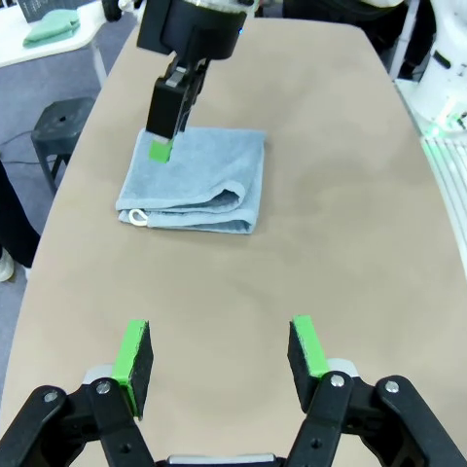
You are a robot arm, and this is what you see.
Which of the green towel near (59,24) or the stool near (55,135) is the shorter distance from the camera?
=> the green towel
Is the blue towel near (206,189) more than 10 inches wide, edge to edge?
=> no
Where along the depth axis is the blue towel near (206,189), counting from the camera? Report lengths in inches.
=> 19.2 inches
